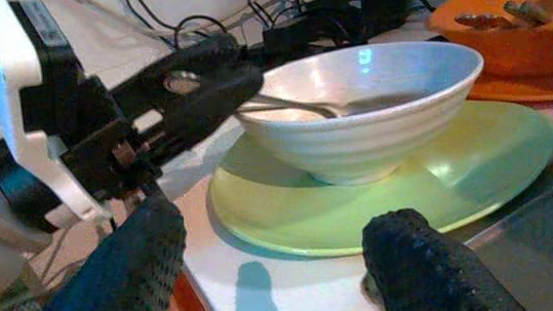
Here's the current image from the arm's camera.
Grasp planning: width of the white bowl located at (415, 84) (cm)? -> Roughly 11.8 cm.
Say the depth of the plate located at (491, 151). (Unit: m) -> Its depth is about 0.255 m.
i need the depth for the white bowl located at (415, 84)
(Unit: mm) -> Depth: 284 mm.
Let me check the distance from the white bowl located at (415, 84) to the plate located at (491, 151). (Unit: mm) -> approx 67 mm
